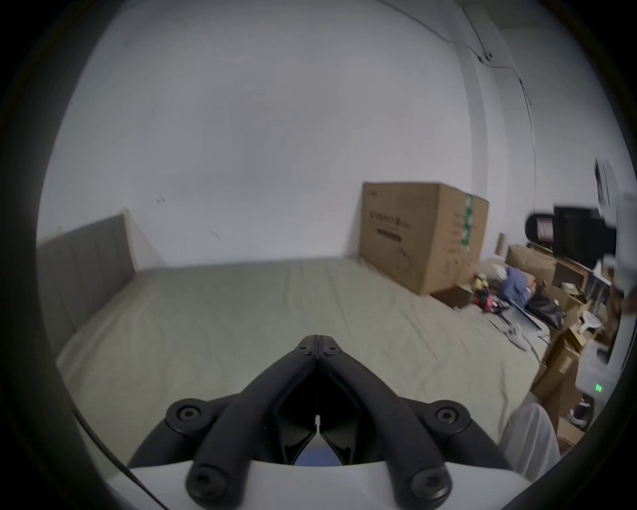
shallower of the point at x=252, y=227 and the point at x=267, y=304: the point at x=267, y=304
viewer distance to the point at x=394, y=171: 120.9cm
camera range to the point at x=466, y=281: 88.5cm
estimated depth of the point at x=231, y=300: 66.2cm
